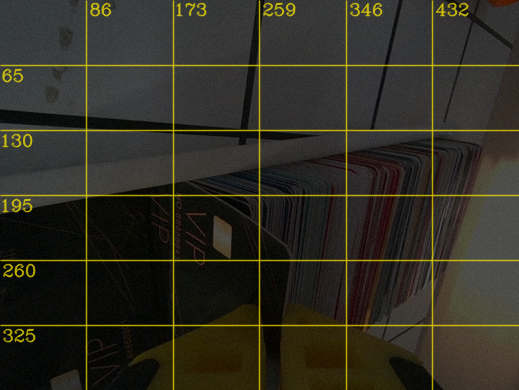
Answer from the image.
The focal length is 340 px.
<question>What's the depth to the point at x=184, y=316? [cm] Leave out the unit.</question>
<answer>11.5</answer>
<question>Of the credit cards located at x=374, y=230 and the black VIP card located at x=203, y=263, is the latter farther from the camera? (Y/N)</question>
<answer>N.</answer>
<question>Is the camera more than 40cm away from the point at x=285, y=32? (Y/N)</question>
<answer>N.</answer>
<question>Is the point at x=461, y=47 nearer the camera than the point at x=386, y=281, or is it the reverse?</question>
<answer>point at x=386, y=281</answer>
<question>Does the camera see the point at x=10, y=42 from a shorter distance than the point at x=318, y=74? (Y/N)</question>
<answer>Y.</answer>
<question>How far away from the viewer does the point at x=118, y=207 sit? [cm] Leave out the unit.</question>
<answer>11.2</answer>
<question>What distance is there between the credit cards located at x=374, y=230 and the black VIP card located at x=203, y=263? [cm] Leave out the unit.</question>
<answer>7.5</answer>
